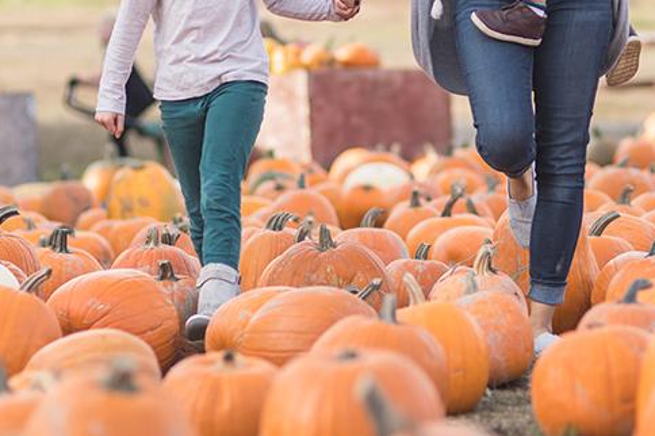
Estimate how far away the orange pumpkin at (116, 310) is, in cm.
735.4
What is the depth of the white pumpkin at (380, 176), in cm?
1292.0
